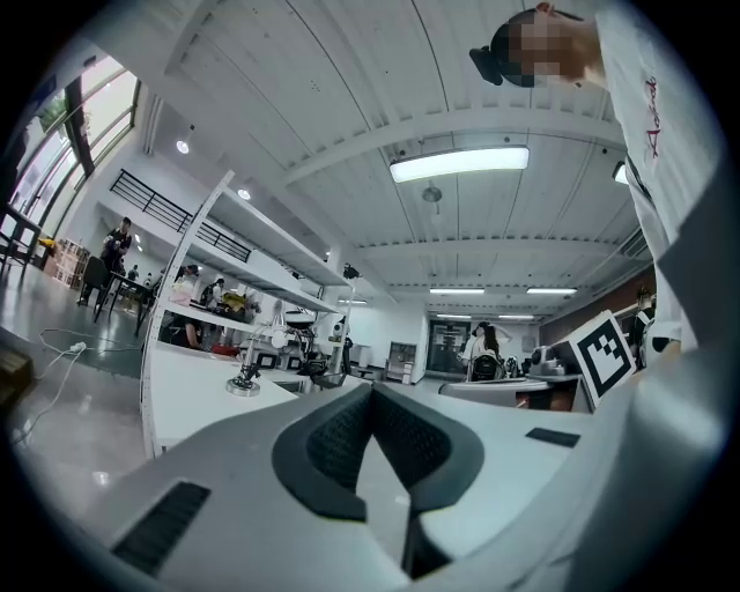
Operator: Are the camera and the surface at (389, 259) separated by more than 900 cm? Reply YES or NO.
Robot: NO
Operator: Looking at this photo, is the surface at (326, 290) farther from the camera than the surface at (446, 193)? Reply YES or NO.
Robot: YES
Operator: please estimate depth for the surface at (524, 323)
Answer in a sentence.
Robot: The surface at (524, 323) lies at roughly 467 cm from the camera.
Operator: Depth estimate for the surface at (488, 282), please. Answer in a sentence.
Robot: Looking through the camera, the surface at (488, 282) is about 373 cm away.
Operator: Tell me the distance from the camera to the surface at (228, 360). Answer in a sentence.
Robot: The range from the camera to the surface at (228, 360) is 126 cm.
Operator: The surface at (446, 193) is how far from the surface at (389, 259)? Answer in a sentence.
Robot: The surface at (389, 259) and the surface at (446, 193) sit about 196 cm from each other.
Operator: How far are the surface at (228, 360) and the surface at (326, 290) from each other? Answer in a sentence.
Robot: A straight line from the surface at (228, 360) to the surface at (326, 290) would be 165 cm long.
Operator: Estimate depth: the surface at (407, 339). Answer in a sentence.
Robot: The estimated depth of the surface at (407, 339) from the camera is 512 cm.
